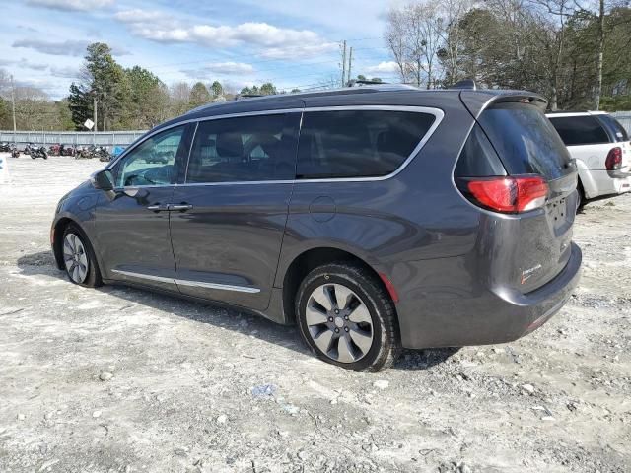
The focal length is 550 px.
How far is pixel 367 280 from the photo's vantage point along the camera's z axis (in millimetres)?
3465

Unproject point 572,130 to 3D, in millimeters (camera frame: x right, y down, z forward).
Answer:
(4432, -1829, 9531)

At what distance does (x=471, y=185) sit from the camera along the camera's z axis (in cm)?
309

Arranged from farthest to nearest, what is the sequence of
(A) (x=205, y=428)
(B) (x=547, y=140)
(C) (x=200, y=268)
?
(C) (x=200, y=268), (B) (x=547, y=140), (A) (x=205, y=428)

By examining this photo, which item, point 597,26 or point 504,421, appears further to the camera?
point 597,26

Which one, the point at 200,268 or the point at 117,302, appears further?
the point at 117,302

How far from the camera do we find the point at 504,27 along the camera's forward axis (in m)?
37.8

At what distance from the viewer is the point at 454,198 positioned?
311 cm

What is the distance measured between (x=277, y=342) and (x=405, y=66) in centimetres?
4813

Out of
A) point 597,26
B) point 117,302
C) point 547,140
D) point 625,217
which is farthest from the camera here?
point 597,26

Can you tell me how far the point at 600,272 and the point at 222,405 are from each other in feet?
15.0

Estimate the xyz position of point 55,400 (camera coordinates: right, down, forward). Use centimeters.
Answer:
(-159, 101, 339)

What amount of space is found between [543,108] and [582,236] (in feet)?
14.8

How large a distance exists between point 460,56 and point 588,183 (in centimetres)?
3858

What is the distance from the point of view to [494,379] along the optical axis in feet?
11.8

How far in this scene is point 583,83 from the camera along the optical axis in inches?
1535

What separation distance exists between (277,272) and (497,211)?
5.21 ft

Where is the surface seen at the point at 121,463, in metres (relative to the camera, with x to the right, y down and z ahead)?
(-0.97, 1.13, 2.76)

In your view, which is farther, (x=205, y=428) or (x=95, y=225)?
(x=95, y=225)

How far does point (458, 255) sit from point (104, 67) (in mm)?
85454

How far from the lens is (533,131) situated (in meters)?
3.57

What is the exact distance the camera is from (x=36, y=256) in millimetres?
7230

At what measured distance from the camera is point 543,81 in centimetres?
3925
